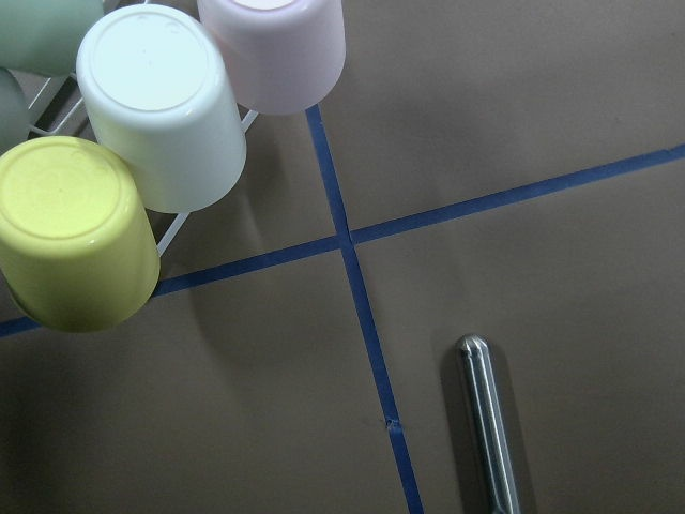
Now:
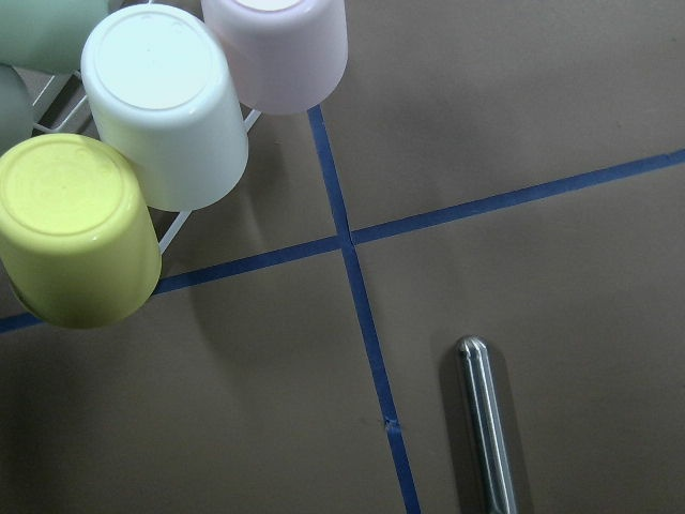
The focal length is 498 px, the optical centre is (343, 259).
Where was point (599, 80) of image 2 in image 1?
[598, 76]
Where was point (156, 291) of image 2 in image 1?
[155, 293]
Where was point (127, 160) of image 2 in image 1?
[124, 162]
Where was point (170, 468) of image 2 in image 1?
[172, 471]
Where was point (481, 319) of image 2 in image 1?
[482, 318]
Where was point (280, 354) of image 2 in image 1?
[281, 355]
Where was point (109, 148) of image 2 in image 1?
[106, 150]
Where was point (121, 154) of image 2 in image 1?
[118, 156]
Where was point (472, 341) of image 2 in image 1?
[473, 339]
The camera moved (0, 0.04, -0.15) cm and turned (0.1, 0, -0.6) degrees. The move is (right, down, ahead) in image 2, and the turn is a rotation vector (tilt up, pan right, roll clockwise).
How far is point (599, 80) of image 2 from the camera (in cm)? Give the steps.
In image 1: (598, 76)
Lens distortion: small
Without the rotation = (598, 76) rotated by (-0.1, 0, 0.6) degrees = (600, 80)
Parallax in x = 600 - 599 = 1 px, too small to triangulate
Depth by eye ≈ 34.7 cm
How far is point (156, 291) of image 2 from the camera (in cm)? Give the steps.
In image 1: (155, 293)
Lens distortion: small
Without the rotation = (155, 293) rotated by (-0.1, 0, 0.6) degrees = (155, 292)
Parallax in x = 155 - 156 = -1 px, too small to triangulate
Depth by eye ≈ 35.1 cm
